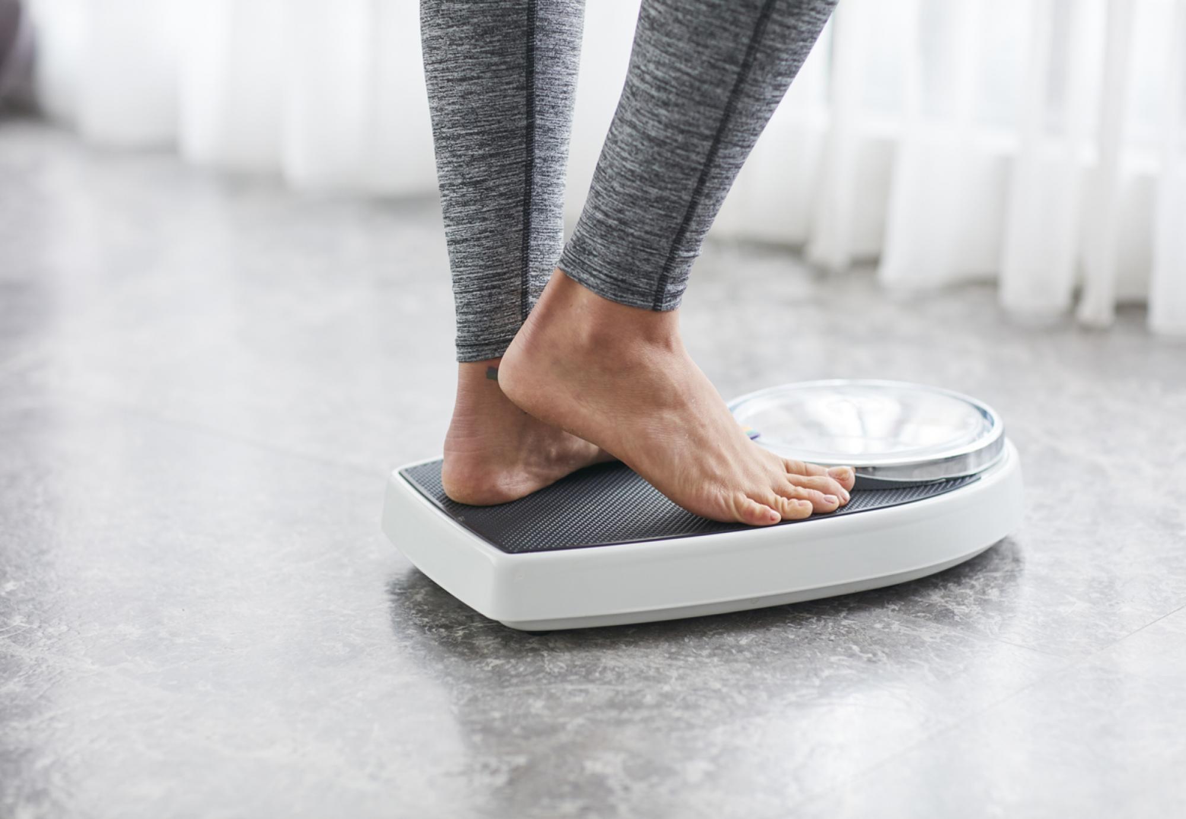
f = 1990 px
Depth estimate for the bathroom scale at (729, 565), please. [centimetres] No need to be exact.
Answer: Approx. 123 centimetres.
